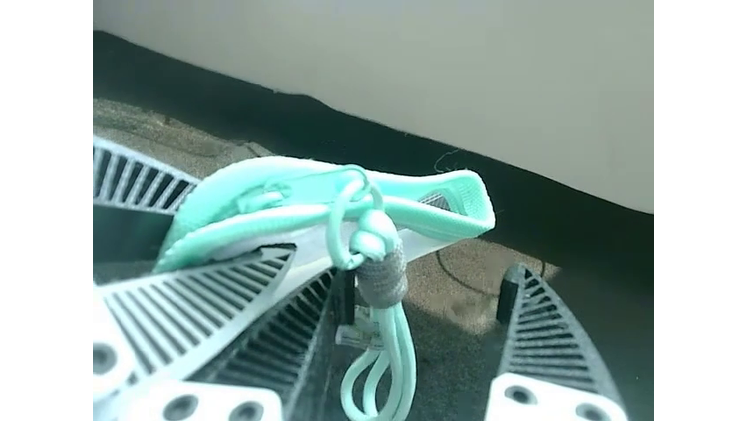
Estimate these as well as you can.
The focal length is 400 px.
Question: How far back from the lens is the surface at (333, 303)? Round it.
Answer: 11 cm

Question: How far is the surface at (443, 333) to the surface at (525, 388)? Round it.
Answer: 24 cm

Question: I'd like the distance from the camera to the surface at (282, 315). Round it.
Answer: 10 cm

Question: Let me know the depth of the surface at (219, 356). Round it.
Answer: 9 cm

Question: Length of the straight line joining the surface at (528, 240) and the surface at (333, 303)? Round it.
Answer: 32 cm

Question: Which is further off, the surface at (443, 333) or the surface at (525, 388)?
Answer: The surface at (443, 333)

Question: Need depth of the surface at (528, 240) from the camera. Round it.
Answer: 39 cm

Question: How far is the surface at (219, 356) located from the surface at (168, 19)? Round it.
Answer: 51 cm

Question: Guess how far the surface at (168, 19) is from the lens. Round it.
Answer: 48 cm

